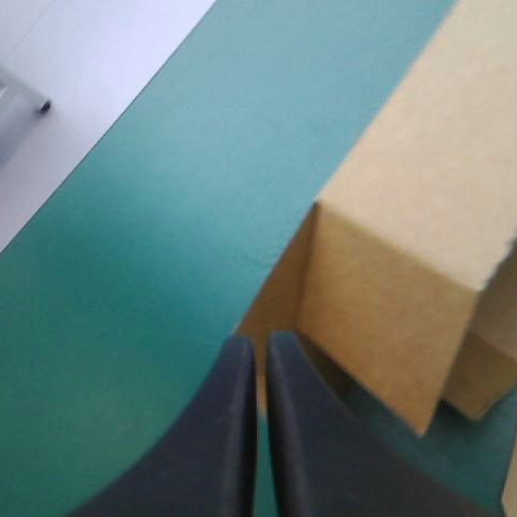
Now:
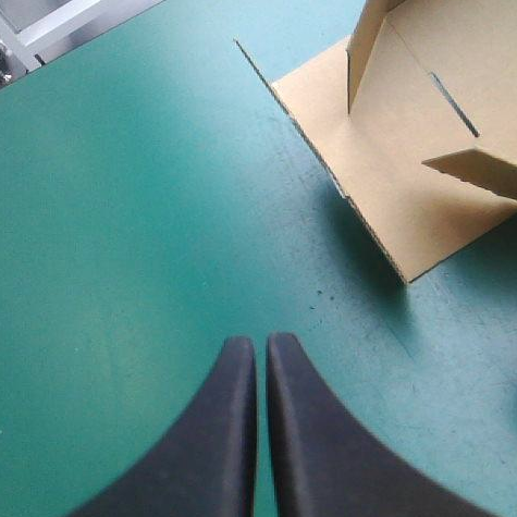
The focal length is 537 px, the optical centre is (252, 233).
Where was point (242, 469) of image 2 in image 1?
on the gripper
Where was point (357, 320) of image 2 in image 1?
out of view
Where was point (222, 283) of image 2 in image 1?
out of view
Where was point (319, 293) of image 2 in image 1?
out of view
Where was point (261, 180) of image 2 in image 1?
hidden
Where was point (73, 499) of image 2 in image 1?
out of view
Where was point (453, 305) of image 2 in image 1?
hidden
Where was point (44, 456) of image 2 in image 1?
out of view
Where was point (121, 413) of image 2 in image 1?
out of view
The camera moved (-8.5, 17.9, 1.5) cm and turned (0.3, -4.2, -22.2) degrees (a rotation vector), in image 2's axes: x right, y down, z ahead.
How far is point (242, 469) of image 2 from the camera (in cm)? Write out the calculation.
Match in image 1: it moves with the camera, so can't triangulate
Estimated depth ≈ 7.1 cm
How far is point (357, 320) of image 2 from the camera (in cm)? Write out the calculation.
Match in image 1: out of view, so can't triangulate
Estimated depth ≈ 38.1 cm
